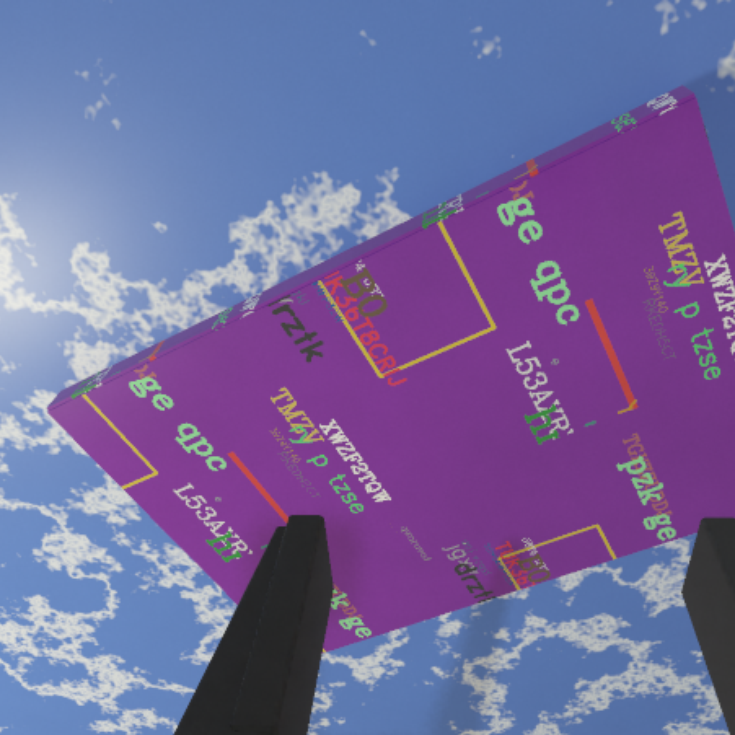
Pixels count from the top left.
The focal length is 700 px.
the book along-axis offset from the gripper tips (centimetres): 9.7
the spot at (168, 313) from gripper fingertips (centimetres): 14.7
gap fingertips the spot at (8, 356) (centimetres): 19.1
